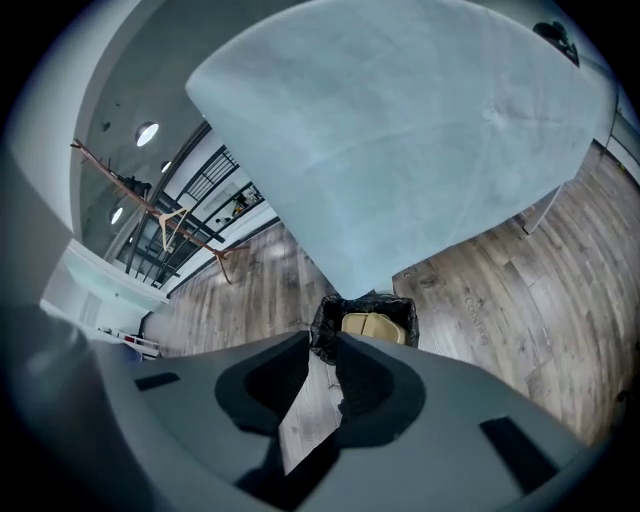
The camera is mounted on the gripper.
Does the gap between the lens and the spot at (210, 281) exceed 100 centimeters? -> Yes.
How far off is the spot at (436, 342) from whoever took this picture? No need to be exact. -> 47 centimeters.
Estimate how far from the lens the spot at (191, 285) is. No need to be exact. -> 168 centimeters.
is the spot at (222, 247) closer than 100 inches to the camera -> Yes.
